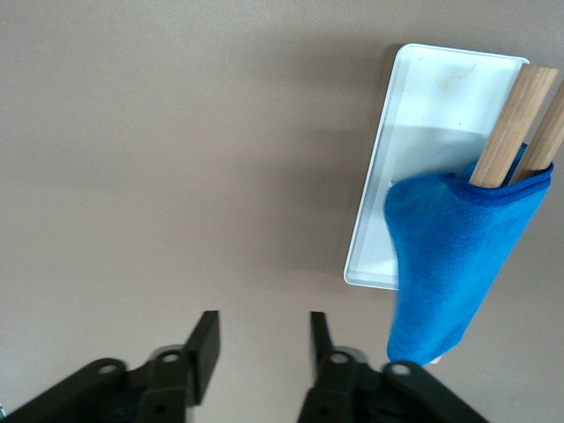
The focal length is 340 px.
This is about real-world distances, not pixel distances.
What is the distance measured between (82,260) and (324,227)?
282mm

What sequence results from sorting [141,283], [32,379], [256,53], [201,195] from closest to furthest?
[256,53] < [201,195] < [141,283] < [32,379]

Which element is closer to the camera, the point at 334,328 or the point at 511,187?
the point at 511,187

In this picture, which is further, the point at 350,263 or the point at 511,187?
the point at 350,263

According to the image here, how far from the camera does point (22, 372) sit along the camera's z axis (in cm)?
49.2

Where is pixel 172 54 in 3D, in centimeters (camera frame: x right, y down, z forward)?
(-9.6, -13.8, 29.0)

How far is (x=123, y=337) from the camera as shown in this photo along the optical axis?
449 millimetres

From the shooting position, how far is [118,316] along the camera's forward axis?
1.417 ft

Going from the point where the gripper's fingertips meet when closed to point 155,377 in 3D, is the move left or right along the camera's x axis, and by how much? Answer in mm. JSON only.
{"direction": "left", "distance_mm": 30}

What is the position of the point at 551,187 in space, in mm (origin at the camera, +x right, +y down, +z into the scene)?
(256, -27, 325)

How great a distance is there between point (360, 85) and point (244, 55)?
0.10m

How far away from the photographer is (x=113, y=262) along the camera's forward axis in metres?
0.39

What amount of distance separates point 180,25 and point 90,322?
374 mm

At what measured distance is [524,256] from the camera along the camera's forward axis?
36.1 centimetres

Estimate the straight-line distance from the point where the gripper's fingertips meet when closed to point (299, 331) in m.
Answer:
0.28

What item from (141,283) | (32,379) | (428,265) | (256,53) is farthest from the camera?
(32,379)

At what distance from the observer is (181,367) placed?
0.11 m

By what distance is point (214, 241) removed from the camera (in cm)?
37.3

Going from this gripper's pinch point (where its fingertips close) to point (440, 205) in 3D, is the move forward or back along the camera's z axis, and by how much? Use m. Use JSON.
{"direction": "forward", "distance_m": 0.049}

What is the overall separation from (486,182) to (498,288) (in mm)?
253

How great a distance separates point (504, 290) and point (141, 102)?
1.407 ft

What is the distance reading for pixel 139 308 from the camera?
1.391ft

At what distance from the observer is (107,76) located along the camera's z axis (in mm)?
300

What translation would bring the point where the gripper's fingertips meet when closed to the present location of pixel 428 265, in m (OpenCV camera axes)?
(0.105, -0.029, 0.061)

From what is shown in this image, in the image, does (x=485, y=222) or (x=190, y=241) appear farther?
(x=190, y=241)

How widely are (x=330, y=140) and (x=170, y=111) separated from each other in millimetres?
149

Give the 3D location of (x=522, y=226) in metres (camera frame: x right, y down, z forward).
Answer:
(0.152, 0.007, 0.217)
